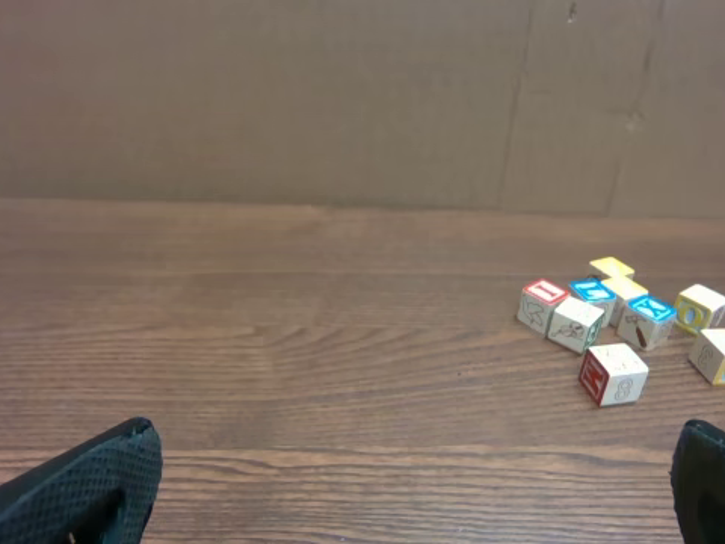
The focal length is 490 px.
Is it pixel column 289, row 203 or pixel column 144, row 469 that's closer to the camera? Answer: pixel column 144, row 469
Pixel column 621, row 111 — depth? No need to be exact. Write numbers in words. Answer: five hundred fifty-five millimetres
Determine whether pixel column 511, row 337 is located at a distance greater than 900 millimetres from the camera. Return a boolean. Answer: false
From the camera, how far is pixel column 669, row 85? No need to be exact. Write numbers in words. Answer: five hundred thirty-eight millimetres
